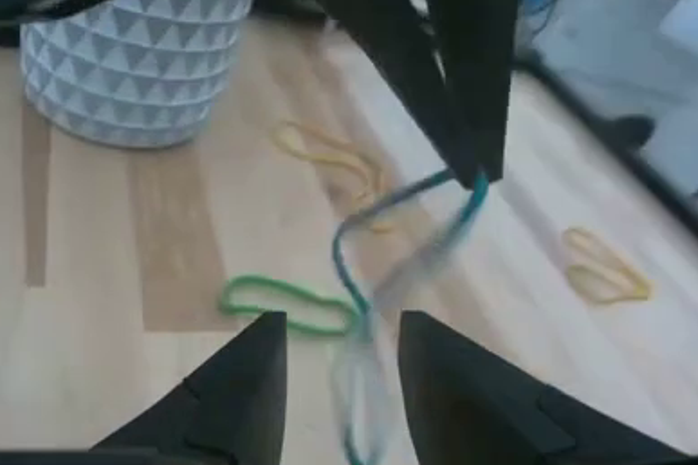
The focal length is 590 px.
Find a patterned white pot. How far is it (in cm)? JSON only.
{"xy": [134, 58], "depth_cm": 32.1}
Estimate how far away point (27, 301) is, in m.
0.26
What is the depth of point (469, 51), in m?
0.13
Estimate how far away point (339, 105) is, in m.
0.51
